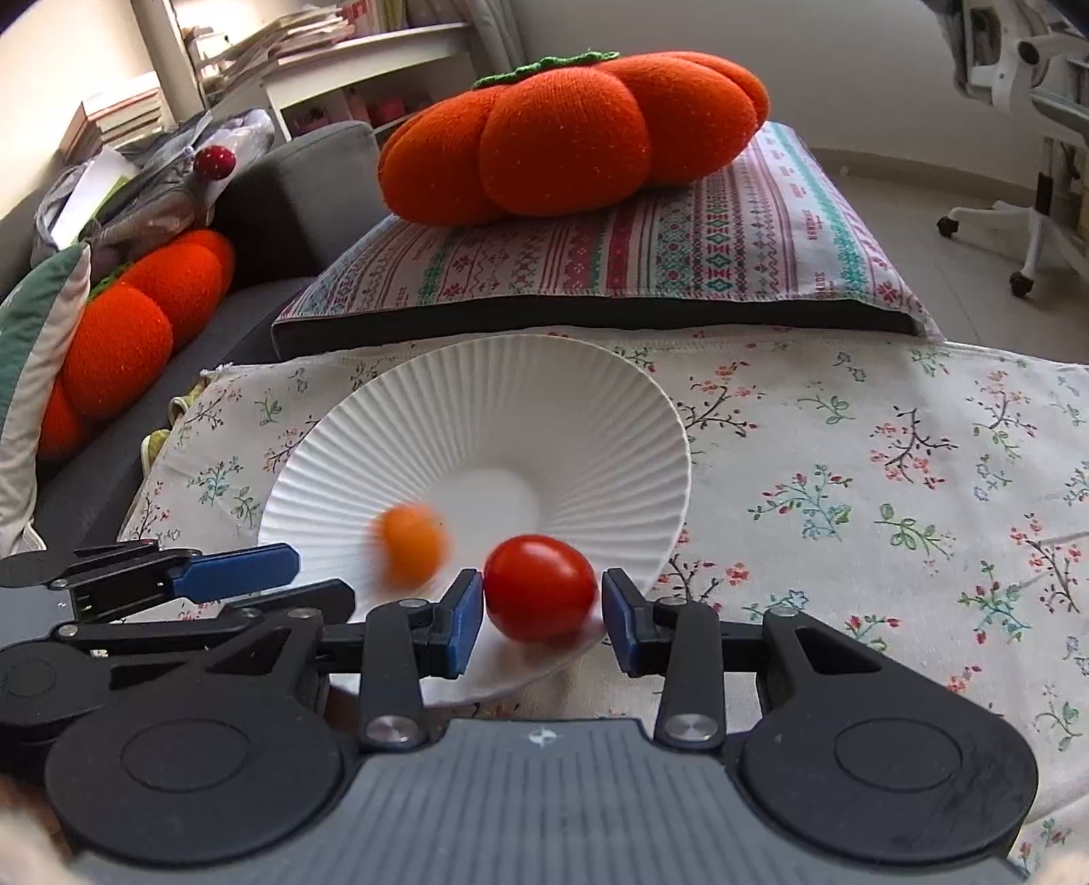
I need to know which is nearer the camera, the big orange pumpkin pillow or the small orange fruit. small orange fruit
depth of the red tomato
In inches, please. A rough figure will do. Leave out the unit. 5
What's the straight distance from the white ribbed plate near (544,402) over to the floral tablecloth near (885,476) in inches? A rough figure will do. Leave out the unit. 7
